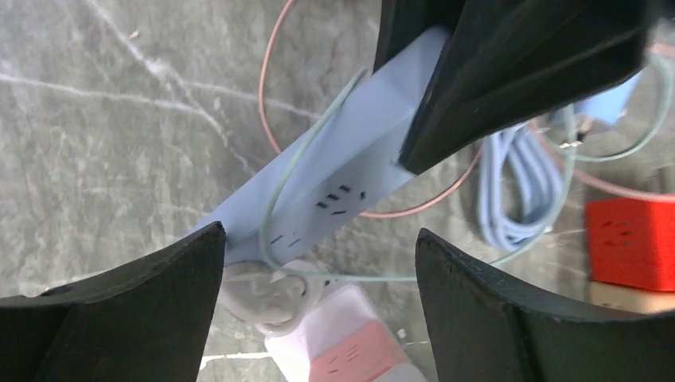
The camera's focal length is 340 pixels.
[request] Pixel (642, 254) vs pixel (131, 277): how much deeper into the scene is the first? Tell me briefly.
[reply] The extra depth of pixel (642, 254) over pixel (131, 277) is 130 mm.
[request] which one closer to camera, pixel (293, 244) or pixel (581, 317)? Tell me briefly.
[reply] In the comparison between pixel (293, 244) and pixel (581, 317), the closer to the camera is pixel (581, 317).
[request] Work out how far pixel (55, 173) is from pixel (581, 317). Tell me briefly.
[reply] The distance from pixel (55, 173) to pixel (581, 317) is 338 mm.
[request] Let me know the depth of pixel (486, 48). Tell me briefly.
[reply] Pixel (486, 48) lies at roughly 86 mm from the camera.
